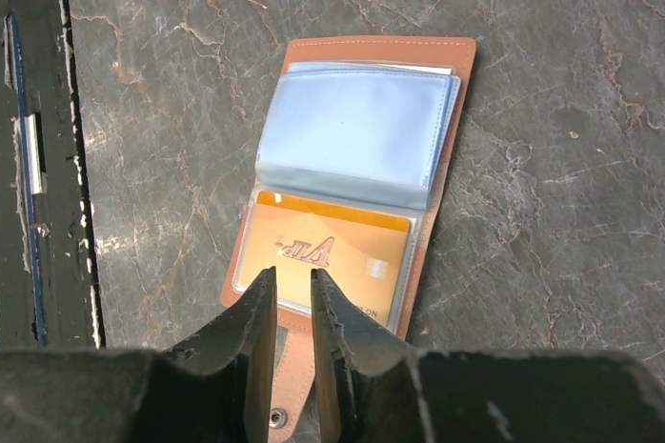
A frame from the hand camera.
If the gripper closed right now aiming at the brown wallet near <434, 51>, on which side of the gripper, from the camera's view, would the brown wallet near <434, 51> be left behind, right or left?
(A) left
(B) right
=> B
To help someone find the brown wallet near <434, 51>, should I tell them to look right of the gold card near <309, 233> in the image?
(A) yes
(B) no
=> A
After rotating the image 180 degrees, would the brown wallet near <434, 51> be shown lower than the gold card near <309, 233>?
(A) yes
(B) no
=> A
